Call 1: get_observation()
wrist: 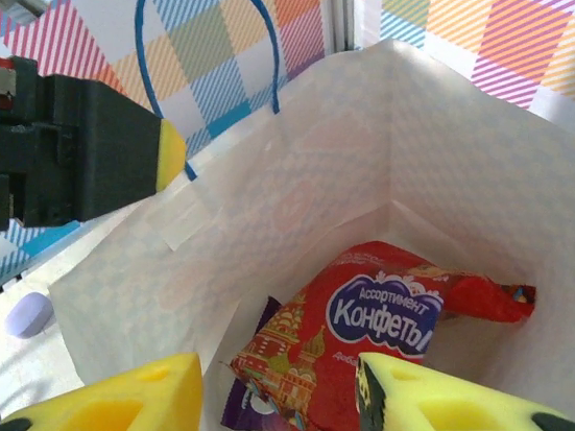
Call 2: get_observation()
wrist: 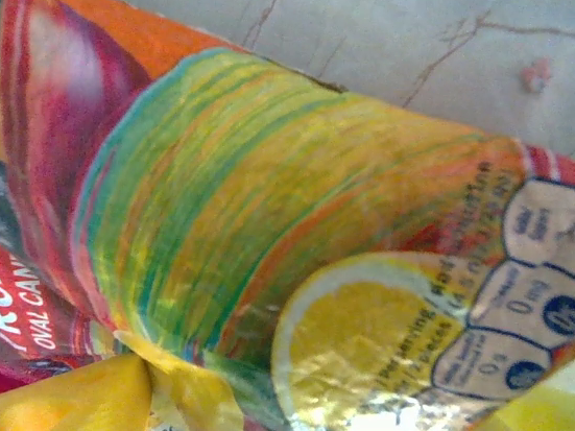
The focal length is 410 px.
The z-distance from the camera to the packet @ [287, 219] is 0.05 m.
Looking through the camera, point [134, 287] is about 0.06 m away.
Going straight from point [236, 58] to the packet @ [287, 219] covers 0.02 m.
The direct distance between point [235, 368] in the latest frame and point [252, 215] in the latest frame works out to 0.02 m.
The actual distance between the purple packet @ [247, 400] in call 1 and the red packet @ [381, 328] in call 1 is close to 0.17 m.
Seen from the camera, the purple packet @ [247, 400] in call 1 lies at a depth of 0.41 m.
